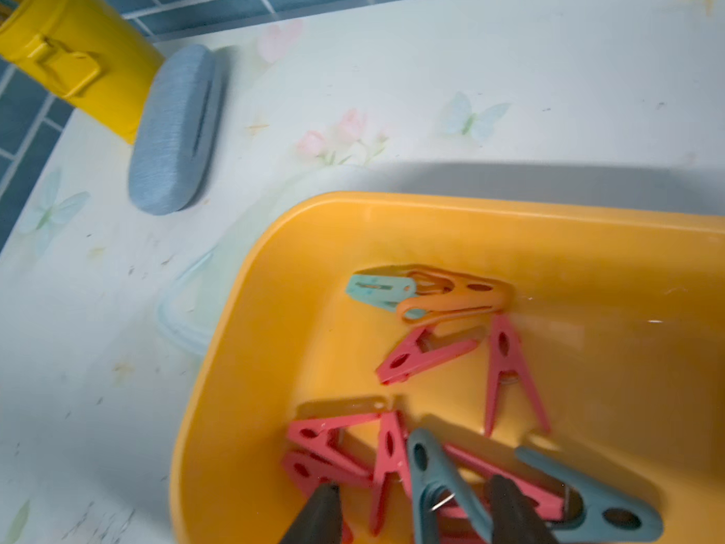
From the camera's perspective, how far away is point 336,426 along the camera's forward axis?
192 mm

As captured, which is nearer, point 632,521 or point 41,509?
point 632,521

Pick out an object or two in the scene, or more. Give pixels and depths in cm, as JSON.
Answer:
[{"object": "red peg", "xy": [390, 459], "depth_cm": 17.3}, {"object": "dark teal peg", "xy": [426, 490], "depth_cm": 15.5}]

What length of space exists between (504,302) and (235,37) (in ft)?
1.299

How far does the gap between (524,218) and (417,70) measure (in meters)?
0.197

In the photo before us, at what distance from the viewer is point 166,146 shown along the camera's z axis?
0.321 metres

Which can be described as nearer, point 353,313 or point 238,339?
point 238,339

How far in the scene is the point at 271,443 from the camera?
7.90 inches

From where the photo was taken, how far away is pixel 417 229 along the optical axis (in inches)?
6.66

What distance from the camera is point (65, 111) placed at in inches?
22.38

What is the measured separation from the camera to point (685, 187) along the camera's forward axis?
0.166 meters

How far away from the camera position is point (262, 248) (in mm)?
186

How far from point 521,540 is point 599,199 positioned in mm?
180

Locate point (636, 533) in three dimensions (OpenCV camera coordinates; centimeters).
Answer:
(10.9, 9.7, 12.0)

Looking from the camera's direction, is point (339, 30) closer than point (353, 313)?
No

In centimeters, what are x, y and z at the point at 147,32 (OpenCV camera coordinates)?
(-28.4, -29.7, 53.2)

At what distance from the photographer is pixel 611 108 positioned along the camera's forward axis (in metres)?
0.199

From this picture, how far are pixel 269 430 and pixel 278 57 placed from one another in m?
0.321
